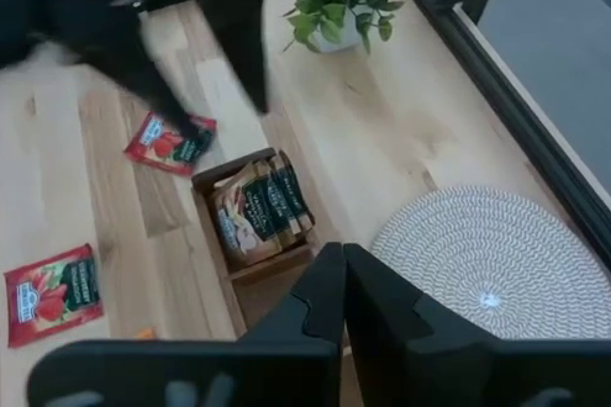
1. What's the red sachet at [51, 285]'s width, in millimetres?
About 73 millimetres.
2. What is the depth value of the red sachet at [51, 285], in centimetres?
The camera is 33.3 centimetres from the red sachet at [51, 285].
